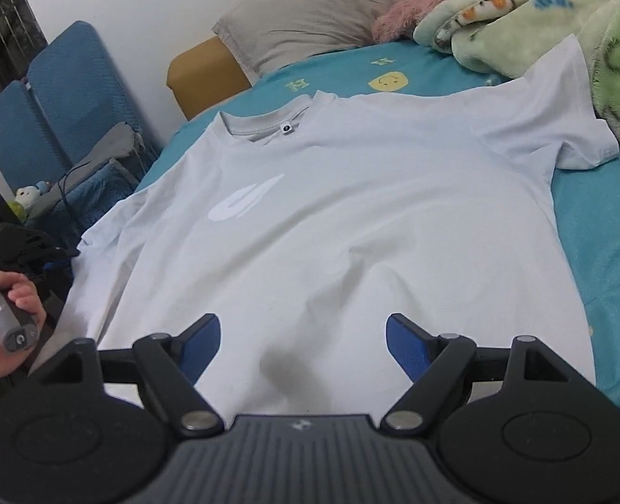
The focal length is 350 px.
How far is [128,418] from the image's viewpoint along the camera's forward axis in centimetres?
5.4

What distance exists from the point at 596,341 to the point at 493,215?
0.394ft

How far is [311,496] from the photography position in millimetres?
39

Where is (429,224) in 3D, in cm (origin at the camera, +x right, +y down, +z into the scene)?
(8.8, -2.0, 24.7)

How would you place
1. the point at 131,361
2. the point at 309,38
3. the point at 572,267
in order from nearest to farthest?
the point at 131,361
the point at 572,267
the point at 309,38

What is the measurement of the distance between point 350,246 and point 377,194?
0.197 feet

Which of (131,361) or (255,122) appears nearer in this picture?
(131,361)

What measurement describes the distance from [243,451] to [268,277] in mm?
212

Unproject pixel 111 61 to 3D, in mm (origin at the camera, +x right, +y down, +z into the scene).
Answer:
(-724, -687, 989)

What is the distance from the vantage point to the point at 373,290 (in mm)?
225

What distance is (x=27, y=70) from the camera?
3.121 feet

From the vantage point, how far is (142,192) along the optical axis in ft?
1.61

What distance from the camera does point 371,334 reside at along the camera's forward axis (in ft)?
0.67

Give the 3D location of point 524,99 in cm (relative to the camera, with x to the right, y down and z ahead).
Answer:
(24.2, -16.8, 31.3)

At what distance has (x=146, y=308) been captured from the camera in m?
0.30

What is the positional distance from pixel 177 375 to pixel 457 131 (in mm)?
350

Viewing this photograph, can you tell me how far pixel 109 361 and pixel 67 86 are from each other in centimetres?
139.4

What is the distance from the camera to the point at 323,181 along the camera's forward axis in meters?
0.33

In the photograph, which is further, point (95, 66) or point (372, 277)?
point (95, 66)

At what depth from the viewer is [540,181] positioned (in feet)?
0.80

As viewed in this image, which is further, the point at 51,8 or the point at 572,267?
the point at 51,8

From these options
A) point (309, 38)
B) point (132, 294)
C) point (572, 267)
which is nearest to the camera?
point (572, 267)

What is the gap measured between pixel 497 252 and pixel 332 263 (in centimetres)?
11.5
